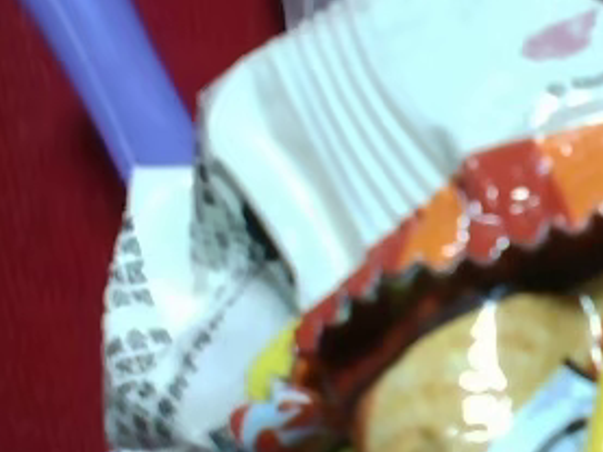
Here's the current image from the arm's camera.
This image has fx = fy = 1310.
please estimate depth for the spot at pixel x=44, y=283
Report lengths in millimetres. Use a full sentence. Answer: The range from the camera to the spot at pixel x=44, y=283 is 302 millimetres.
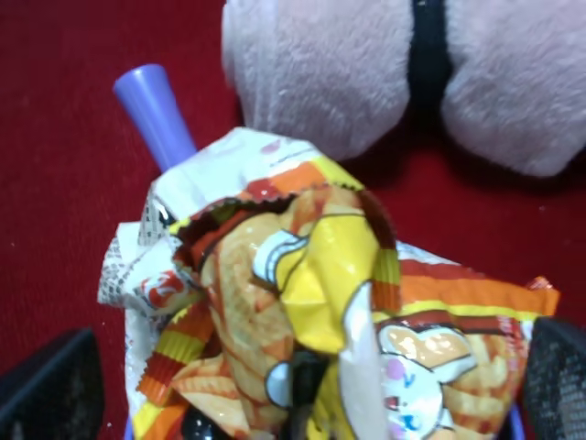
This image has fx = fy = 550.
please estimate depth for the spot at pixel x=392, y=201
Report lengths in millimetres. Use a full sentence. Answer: The range from the camera to the spot at pixel x=392, y=201 is 272 millimetres.
